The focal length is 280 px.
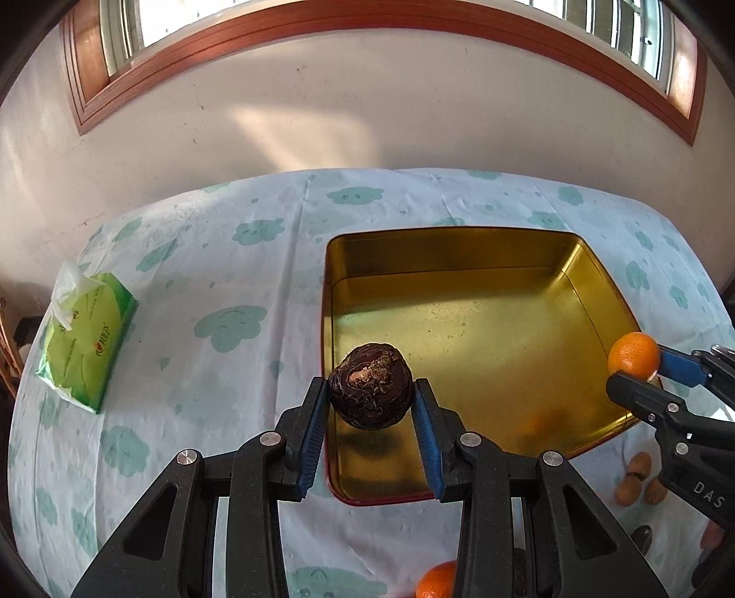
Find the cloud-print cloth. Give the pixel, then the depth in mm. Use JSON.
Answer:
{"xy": [221, 285], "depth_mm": 246}

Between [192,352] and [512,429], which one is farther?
[192,352]

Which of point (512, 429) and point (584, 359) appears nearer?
point (512, 429)

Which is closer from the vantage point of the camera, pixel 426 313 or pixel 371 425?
pixel 371 425

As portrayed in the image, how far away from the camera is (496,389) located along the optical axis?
179 millimetres

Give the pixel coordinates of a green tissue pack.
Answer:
[85, 345]

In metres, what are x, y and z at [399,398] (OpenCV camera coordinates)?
(0.012, 0.034, 0.108)

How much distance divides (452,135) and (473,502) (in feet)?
1.732

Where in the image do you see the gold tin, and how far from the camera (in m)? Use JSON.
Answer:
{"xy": [460, 239], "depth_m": 0.207}

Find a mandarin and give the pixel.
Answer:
[437, 580]

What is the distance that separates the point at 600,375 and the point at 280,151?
1.878 ft

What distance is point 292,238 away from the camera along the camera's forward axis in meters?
0.280

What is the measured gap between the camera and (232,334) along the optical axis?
21.3 centimetres

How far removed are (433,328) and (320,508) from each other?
15.0 centimetres

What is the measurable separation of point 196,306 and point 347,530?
0.225 meters

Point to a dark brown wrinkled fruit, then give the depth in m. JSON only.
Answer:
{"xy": [370, 390], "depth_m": 0.104}

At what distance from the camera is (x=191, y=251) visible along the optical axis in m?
0.282

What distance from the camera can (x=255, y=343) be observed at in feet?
0.682

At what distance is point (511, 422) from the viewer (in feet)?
0.539

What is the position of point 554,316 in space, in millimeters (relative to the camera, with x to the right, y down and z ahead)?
(165, 5, 213)

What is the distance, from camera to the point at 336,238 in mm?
200

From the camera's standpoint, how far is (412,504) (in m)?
0.139
